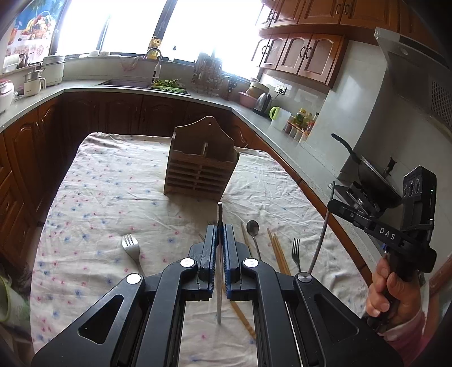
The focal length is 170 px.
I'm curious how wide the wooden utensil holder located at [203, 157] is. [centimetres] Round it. Probably around 15 centimetres.
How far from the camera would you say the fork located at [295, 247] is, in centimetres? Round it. That's 38 centimetres.
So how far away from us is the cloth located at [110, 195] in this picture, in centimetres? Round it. About 33 centimetres.
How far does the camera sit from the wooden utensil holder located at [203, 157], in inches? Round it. Somewhere near 14 inches.
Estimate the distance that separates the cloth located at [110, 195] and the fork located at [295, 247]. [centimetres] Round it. Roughly 45 centimetres in a straight line.
